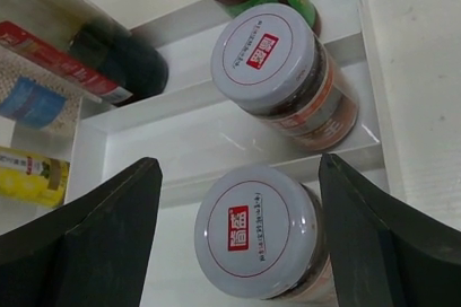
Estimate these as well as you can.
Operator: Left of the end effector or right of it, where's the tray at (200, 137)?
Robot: Left.
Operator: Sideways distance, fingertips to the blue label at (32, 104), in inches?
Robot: Left by 8 inches.
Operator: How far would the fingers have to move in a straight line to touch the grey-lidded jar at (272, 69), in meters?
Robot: 0.10 meters.
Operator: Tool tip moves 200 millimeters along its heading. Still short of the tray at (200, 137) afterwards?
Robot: No.
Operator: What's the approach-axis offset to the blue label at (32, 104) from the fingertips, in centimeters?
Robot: 17 centimeters.
